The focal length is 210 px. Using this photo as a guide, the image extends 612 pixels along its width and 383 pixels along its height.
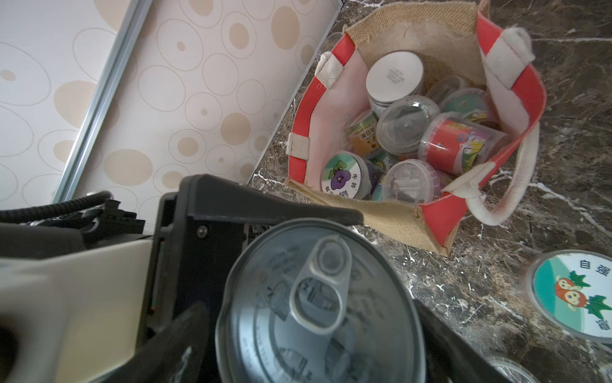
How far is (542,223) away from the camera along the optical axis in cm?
31.1

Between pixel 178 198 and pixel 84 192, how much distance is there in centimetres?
67.5

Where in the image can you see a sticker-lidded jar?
[576,294]

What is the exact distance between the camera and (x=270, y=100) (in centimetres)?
75.0

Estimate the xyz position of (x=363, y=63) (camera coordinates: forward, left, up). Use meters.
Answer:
(0.352, -0.097, 0.193)

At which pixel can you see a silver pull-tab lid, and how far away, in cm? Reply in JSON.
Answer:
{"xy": [317, 311], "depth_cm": 7.6}

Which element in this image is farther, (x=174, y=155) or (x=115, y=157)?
(x=174, y=155)

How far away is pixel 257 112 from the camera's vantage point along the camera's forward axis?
0.741m

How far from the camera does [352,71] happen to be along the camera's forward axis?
1.133 feet

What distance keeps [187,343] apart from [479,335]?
1.391ft

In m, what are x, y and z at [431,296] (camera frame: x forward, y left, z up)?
(0.372, -0.221, -0.172)

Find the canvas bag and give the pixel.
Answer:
[381,215]

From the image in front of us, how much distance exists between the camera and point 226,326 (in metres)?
0.082

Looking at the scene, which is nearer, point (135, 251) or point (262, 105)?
point (135, 251)

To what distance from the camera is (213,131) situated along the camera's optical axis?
680mm

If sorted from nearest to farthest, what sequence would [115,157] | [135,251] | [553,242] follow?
[135,251] → [553,242] → [115,157]

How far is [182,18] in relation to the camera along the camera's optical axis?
0.513 meters

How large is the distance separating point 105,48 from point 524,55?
699 mm

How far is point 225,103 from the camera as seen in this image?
662 mm

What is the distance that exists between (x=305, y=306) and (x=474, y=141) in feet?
0.814
